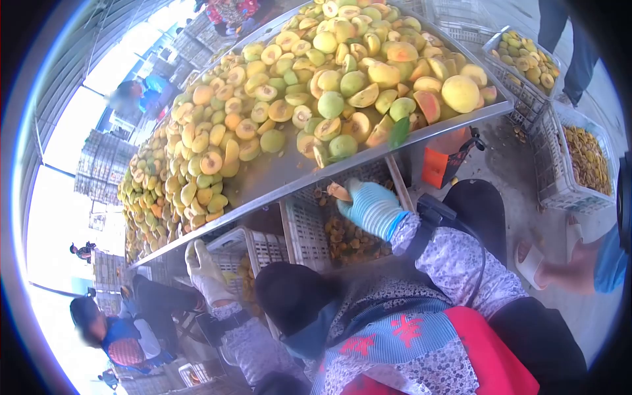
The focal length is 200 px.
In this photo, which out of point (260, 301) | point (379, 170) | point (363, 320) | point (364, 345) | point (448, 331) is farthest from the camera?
point (379, 170)

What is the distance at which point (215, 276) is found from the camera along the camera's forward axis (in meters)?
0.33

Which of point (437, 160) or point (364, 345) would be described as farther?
point (437, 160)

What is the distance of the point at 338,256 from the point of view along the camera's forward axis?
77.1cm

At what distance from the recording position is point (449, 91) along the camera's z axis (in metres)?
0.28

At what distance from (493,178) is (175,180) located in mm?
1224

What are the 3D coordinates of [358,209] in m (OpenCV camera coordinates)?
(0.055, 0.009, 0.335)

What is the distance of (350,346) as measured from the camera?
229 mm

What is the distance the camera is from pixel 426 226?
0.28 m

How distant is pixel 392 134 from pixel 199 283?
457 millimetres

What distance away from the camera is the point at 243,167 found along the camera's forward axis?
1.794 ft

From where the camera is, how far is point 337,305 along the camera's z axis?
1.238ft

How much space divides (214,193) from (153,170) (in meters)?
0.55

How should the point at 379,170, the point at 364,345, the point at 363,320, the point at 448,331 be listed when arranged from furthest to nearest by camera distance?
the point at 379,170 → the point at 363,320 → the point at 364,345 → the point at 448,331

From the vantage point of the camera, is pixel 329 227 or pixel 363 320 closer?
pixel 363 320

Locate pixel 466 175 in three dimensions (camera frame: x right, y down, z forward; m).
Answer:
(0.553, -0.112, 0.650)

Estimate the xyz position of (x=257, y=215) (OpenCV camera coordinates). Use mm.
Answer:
(-418, 71, 1197)

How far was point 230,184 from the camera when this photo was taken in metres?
0.57

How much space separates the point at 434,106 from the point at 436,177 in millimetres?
385

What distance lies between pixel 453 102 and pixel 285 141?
400mm

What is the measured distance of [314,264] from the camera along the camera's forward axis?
659 mm

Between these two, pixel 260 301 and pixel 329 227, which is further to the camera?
pixel 329 227

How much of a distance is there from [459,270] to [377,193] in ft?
0.59
